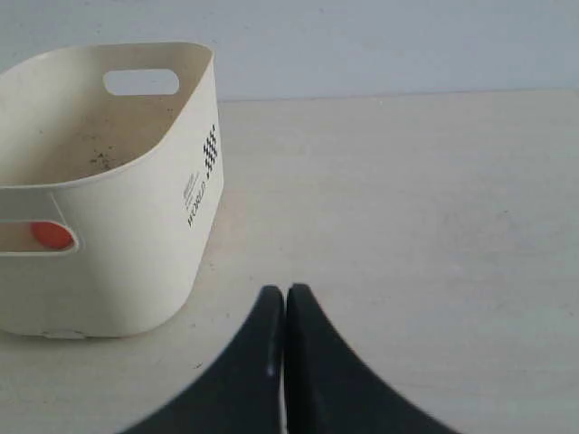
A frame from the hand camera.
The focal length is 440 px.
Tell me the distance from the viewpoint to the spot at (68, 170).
0.466 m
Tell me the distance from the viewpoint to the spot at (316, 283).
0.347 m
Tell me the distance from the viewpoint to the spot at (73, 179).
0.474 m
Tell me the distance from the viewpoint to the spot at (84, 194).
0.236 m
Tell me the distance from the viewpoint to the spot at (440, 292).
0.332 m
